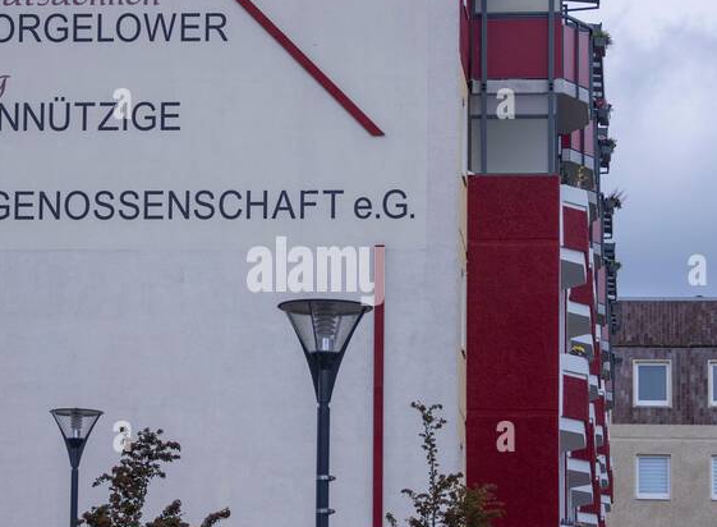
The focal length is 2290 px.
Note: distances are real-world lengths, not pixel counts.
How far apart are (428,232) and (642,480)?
37.9 meters

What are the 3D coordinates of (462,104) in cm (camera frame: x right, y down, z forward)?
(192, -296, 4265)

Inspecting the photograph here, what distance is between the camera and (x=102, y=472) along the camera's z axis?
1637 inches

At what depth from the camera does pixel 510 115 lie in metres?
44.8

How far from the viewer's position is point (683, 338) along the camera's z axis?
78.2 meters

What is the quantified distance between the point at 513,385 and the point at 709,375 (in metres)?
36.1

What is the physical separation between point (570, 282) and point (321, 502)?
25613 millimetres

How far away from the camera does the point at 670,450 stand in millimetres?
77557

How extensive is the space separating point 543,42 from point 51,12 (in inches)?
384

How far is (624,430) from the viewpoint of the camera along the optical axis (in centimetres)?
7786

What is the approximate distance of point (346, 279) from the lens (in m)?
41.4

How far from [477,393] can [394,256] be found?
3345 mm

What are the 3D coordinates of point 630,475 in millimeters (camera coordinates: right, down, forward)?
(9240, 7181, 77570)

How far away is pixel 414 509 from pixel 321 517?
664 inches

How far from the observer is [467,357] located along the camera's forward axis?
4311cm

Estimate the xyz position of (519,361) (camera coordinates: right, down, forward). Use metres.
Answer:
(3.03, 1.84, 43.09)

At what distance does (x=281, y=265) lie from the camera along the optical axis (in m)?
41.6

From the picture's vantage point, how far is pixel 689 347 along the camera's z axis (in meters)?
78.0
